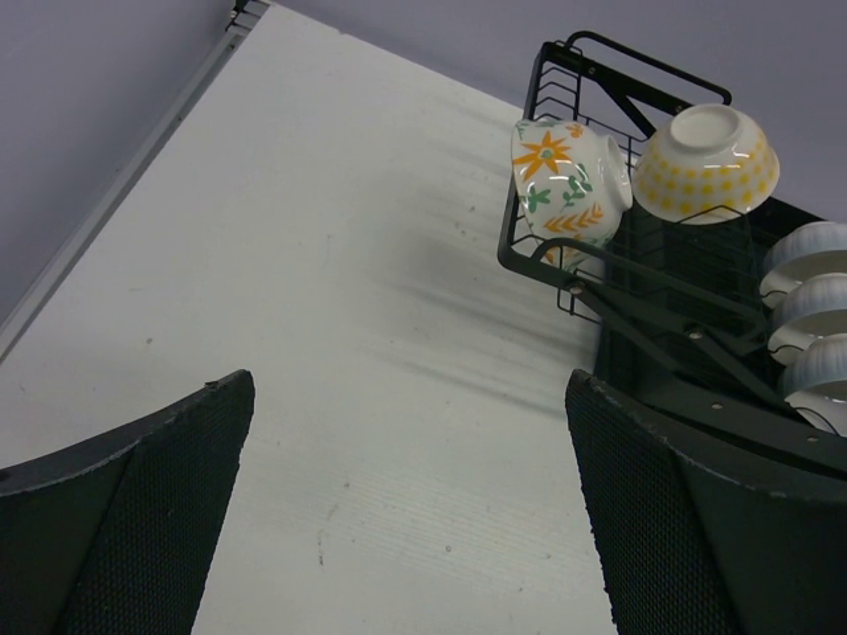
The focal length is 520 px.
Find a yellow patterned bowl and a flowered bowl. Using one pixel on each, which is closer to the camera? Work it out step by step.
Yellow patterned bowl: at (710, 159), depth ≈ 41.4 cm
Flowered bowl: at (572, 175), depth ≈ 33.3 cm
Compare the depths: 33.3 < 41.4
Closer: flowered bowl
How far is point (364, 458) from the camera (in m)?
0.411
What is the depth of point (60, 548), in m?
0.072
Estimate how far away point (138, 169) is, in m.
0.474
